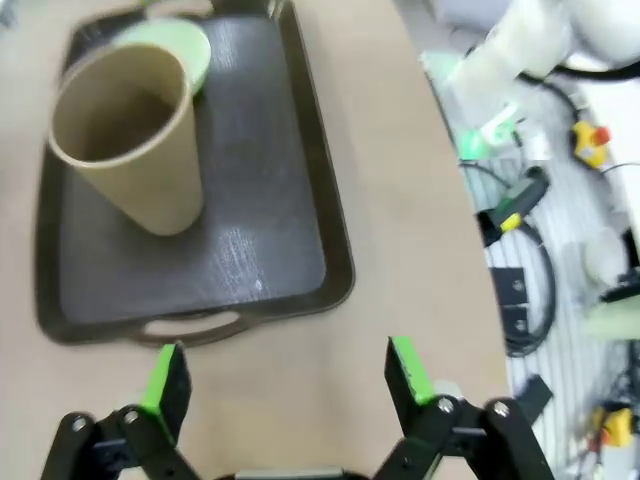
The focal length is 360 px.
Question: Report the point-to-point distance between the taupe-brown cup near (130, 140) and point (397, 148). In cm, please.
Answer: Roughly 26.9 cm

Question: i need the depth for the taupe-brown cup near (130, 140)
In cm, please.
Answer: Roughly 25.2 cm

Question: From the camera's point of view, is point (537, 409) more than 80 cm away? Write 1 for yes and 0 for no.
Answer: 0

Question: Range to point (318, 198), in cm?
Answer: Roughly 34.0 cm

